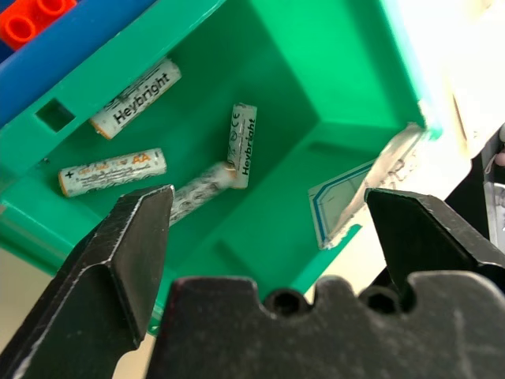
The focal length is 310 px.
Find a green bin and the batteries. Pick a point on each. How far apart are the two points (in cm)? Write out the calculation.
Green bin: at (315, 87), depth ≈ 21.6 cm
Batteries: at (244, 144), depth ≈ 21.0 cm
Gap in the image plane ≈ 6.4 cm
Depth gap = 21.6 − 21.0 = 0.6 cm
Distance = √(gap in the image plane² + depth gap²) = √(6.4² + 0.6²) = 6.4 cm
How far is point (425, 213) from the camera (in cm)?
7.3
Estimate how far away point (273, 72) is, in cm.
21.6
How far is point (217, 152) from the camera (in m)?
0.22
